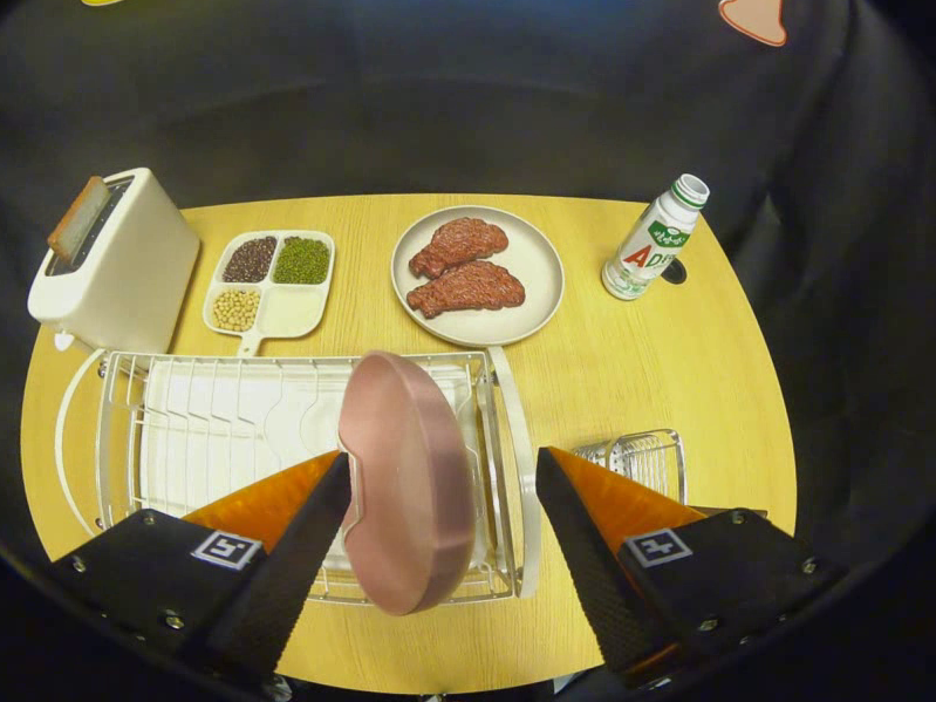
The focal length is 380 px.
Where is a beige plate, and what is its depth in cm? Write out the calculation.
Position in the image: (535, 304)
Edge pixels: (391, 276), (564, 276)
Size in the image = 564 − 391 = 173 px
Actual size ≈ 20.2 cm
Distance from the camera = focal length × actual size / size in the image = 380 × 20.2 / 173 = 44.4 cm
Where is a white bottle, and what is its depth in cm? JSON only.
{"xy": [654, 240], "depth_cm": 35.6}
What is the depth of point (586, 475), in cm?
11.4
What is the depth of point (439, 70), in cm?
37.0
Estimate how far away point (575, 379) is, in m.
0.39
